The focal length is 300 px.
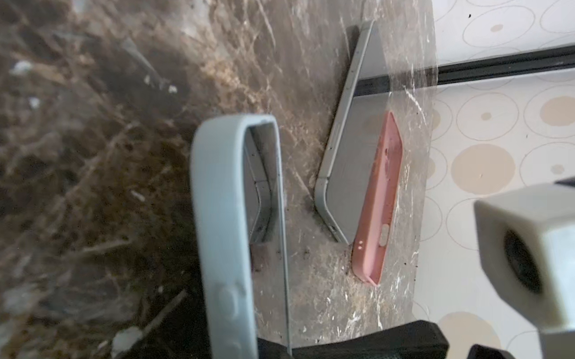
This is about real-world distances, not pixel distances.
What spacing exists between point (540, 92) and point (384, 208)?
0.598 meters

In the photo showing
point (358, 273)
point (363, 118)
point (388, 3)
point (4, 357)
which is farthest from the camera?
point (388, 3)

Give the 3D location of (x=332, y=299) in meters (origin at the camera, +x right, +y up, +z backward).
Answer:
(0.032, -0.085, -0.228)

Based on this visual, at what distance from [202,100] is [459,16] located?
0.715 m

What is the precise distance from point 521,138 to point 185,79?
808 millimetres

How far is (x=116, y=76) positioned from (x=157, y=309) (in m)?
0.064

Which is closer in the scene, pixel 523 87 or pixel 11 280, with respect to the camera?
pixel 11 280

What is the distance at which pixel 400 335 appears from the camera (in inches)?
6.03

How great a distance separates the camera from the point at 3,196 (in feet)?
0.163

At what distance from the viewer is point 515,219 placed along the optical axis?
0.304 ft

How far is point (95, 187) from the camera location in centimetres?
6.7

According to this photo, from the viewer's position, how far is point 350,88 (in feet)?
0.712

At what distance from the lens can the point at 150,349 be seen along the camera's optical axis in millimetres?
82

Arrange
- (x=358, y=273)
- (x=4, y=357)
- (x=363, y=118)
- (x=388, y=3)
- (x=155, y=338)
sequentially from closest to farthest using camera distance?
(x=4, y=357), (x=155, y=338), (x=363, y=118), (x=358, y=273), (x=388, y=3)

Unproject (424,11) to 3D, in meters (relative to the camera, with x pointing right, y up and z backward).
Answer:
(0.197, 0.233, -0.518)

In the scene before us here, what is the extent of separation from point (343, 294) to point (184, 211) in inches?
7.49

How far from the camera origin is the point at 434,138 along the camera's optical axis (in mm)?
795

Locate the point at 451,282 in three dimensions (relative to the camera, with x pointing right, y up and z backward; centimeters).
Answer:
(33.6, -20.6, -69.9)

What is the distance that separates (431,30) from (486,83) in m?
0.275

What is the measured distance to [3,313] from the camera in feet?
0.161

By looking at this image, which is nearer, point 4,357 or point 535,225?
point 4,357

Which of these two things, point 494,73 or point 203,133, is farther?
point 494,73

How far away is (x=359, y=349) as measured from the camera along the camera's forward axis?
0.147 meters
